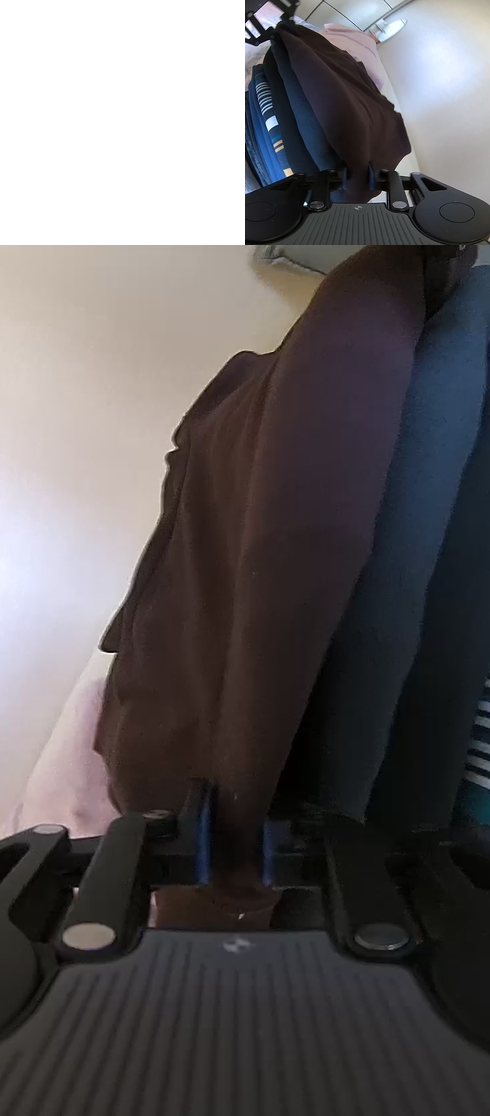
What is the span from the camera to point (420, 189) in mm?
68

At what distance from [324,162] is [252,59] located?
61.2 centimetres

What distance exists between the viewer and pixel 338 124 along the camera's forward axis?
0.118 metres

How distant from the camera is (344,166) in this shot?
106 millimetres

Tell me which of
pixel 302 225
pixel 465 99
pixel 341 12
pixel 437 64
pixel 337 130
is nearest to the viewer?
pixel 302 225

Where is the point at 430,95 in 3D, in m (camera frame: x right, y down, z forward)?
(0.346, -0.151, 0.705)

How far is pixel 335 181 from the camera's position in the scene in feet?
0.275

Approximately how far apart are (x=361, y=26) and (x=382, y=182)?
2147 millimetres

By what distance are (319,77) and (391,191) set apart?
0.374ft

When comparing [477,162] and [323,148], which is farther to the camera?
[477,162]

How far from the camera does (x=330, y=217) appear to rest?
0.046m

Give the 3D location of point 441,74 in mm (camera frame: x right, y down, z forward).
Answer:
(429, -285, 701)

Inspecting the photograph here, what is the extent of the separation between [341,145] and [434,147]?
1.940 feet

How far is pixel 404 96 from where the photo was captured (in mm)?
820

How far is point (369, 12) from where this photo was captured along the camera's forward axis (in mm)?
1541

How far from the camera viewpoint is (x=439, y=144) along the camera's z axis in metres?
0.583

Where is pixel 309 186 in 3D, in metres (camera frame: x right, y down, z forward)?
(-0.036, 0.039, 0.075)

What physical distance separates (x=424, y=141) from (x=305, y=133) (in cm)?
62.3

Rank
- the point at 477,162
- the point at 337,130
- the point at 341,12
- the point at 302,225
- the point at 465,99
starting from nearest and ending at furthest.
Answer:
the point at 302,225 → the point at 337,130 → the point at 477,162 → the point at 465,99 → the point at 341,12

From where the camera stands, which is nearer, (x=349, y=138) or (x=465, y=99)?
(x=349, y=138)

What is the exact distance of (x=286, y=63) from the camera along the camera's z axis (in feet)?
0.458

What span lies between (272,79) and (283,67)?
5.2 cm

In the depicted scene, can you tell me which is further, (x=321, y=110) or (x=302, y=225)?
(x=321, y=110)
